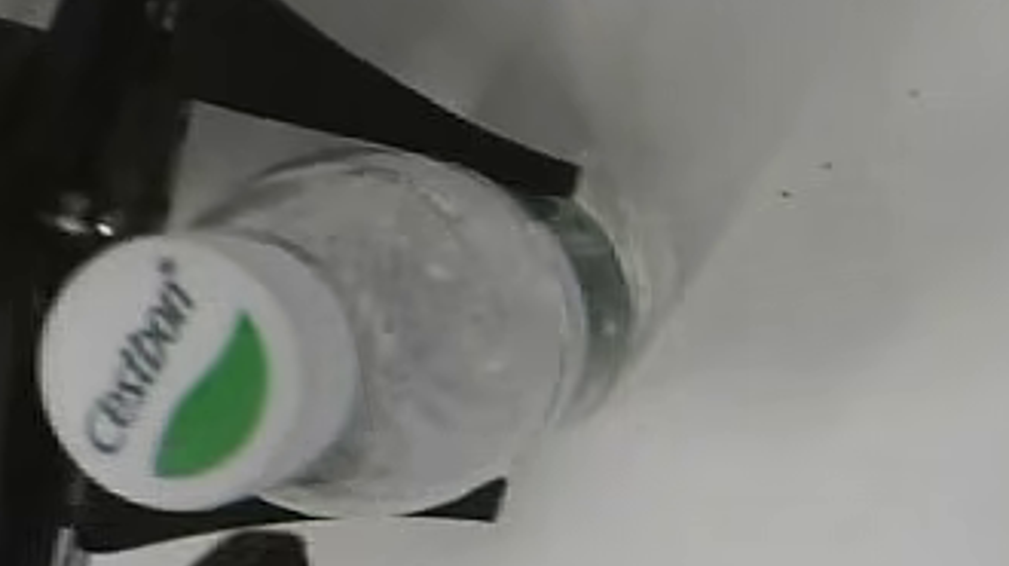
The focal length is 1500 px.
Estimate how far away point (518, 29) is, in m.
0.338
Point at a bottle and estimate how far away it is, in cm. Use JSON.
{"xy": [356, 344], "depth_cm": 18.7}
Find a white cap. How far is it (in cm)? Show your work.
Location: (200, 365)
Edges: (198, 234), (198, 509)
Span in pixels = 509 - 234 = 275 px
Actual span ≈ 3.1 cm
Distance from the camera = focal length · actual span / span in pixels = 1500 · 3.1 / 275 = 16.9 cm
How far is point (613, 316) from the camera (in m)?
0.303
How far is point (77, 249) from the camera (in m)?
0.254
